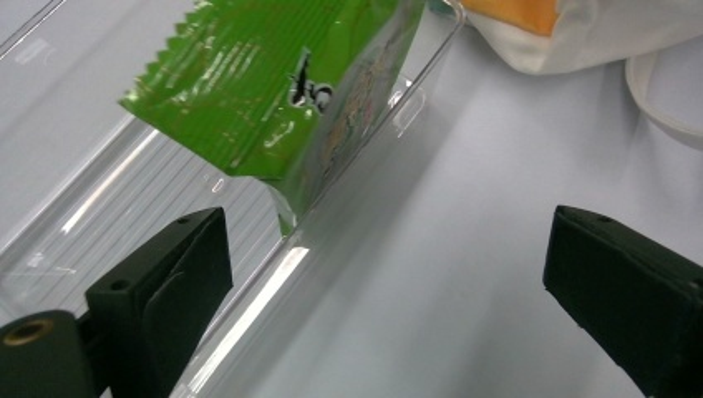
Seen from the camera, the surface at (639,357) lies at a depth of 0.068 m.
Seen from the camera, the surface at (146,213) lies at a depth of 0.216 m.
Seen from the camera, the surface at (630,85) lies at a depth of 0.224 m.
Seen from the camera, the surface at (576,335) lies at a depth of 0.196 m.
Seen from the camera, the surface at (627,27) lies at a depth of 0.203 m.
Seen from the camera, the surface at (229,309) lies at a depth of 0.202 m.
